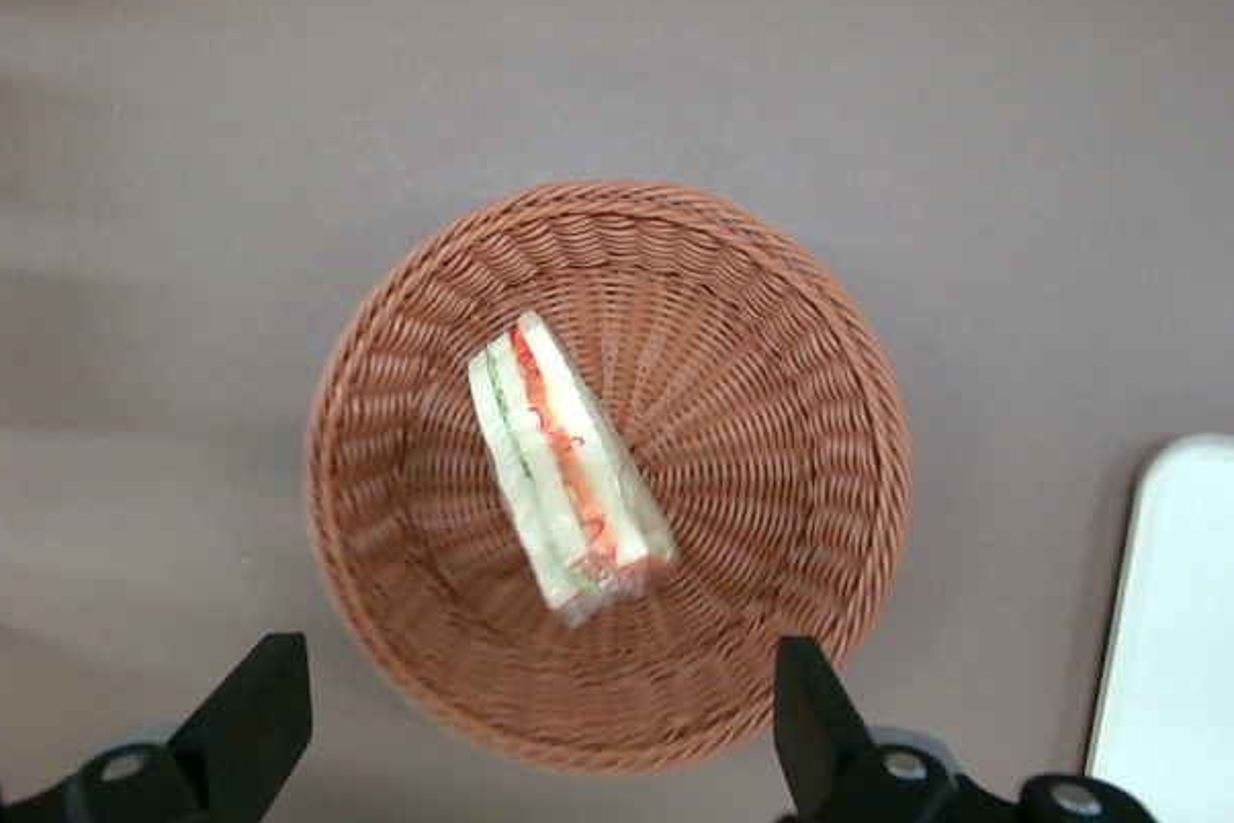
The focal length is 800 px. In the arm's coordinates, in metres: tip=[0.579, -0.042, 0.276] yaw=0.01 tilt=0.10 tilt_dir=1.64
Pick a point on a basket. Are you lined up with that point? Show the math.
Basket: pixel (764, 304)
Where the gripper would land: (578, 494)
Gap right in the picture ~ 0.092 m
Gap up in the picture ~ 0.081 m
Picture right, in the arm's axes = (cos(yaw), sin(yaw)) = (cos(0.01), sin(0.01)) = (1.000, 0.010)
Picture up, in the arm's axes = (-sin(yaw), cos(yaw)) = (-0.010, 1.000)
Move = gap right * picture right + gap up * picture up = 0.092 * (1.000, 0.010) + 0.081 * (-0.010, 1.000) = (0.091, 0.082) m
Target = tip + move = (0.579, -0.042) + (0.091, 0.082) = (0.670, 0.040) m
Length of the move = sqrt(0.091**2 + 0.082**2) = 0.122 m
Lined up (within 0.02 m)? 0.122 >= 0.02, so no
